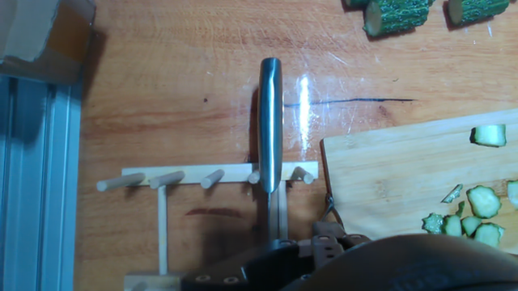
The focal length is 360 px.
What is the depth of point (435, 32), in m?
0.41
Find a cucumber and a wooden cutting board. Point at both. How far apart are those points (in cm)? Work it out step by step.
Cucumber: at (392, 15), depth ≈ 37.4 cm
Wooden cutting board: at (398, 166), depth ≈ 39.1 cm
Gap across the image ≈ 15.5 cm
Depth gap = 39.1 - 37.4 = 1.7 cm
Straight-line distance = √(gap across the image² + depth gap²) = √(15.5² + 1.7²) = 15.6 cm
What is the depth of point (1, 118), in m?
0.42
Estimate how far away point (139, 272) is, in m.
0.41
